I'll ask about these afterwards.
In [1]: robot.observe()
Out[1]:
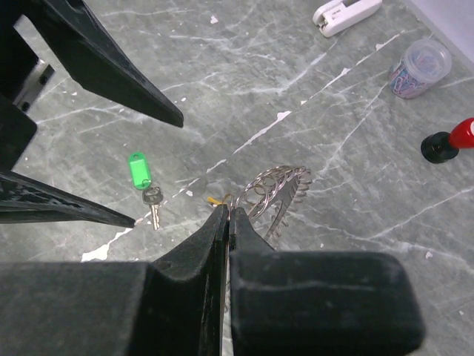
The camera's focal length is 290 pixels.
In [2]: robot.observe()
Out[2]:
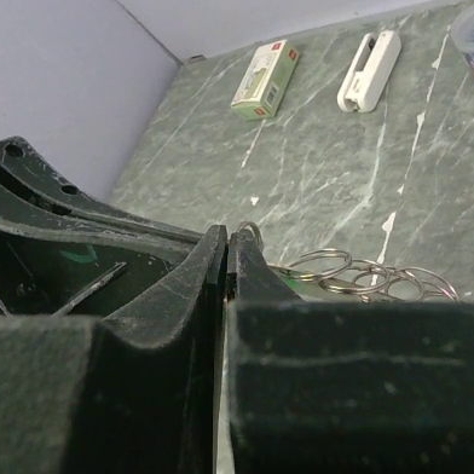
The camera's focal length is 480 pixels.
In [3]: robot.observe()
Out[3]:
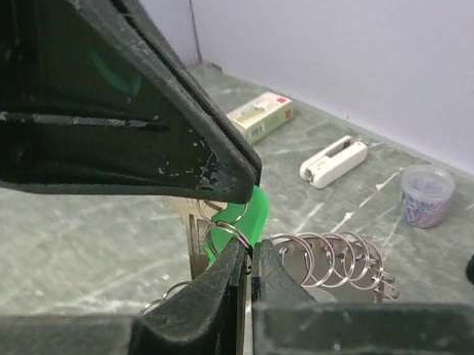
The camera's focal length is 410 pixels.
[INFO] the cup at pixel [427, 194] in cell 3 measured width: 5.6 cm
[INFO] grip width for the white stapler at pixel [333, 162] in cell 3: 4.5 cm
